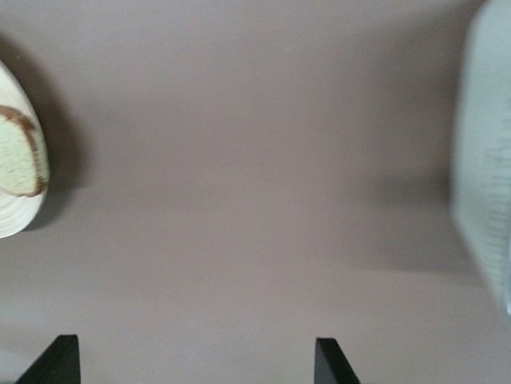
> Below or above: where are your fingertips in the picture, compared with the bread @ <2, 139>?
Below.
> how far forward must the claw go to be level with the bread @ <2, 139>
12.6 inches.
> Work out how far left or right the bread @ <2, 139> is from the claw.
9.9 inches left.
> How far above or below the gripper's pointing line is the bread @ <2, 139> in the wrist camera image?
3.8 inches up.
